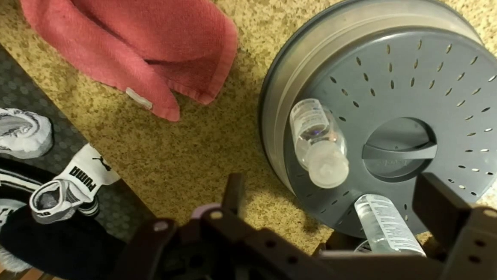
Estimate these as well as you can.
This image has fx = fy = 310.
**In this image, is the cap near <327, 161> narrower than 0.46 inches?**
no

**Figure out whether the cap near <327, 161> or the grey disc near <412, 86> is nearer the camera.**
For the grey disc near <412, 86> versus the cap near <327, 161>, closer to the camera is the cap.

